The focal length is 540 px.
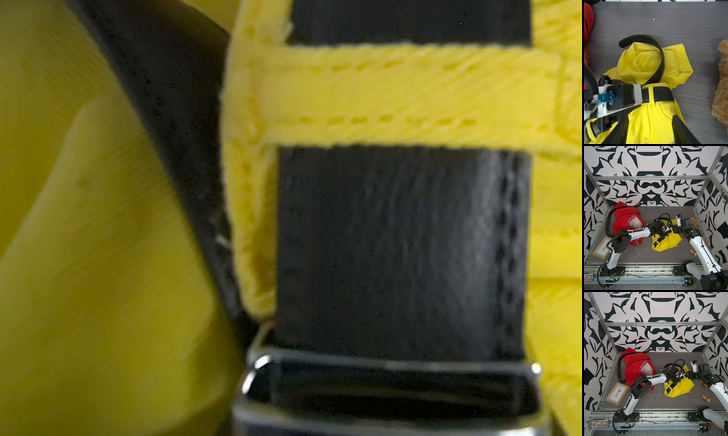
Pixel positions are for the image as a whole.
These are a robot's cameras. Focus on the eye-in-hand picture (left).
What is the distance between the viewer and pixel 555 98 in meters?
0.061

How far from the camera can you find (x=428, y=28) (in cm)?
6.4

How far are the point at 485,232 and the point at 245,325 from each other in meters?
0.037

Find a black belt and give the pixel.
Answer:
(403, 229)

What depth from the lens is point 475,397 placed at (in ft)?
0.217

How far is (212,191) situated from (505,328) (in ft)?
0.147

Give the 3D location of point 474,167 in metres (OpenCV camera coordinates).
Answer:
(0.023, -0.006, 0.063)

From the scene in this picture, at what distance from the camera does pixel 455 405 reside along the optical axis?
66 mm

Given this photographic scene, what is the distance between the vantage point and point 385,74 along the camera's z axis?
0.213ft

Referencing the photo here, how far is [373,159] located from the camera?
67mm

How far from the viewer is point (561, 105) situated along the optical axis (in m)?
0.061

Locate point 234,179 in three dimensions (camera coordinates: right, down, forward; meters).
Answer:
(-0.007, -0.006, 0.078)

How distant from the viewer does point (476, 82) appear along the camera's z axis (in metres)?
0.062
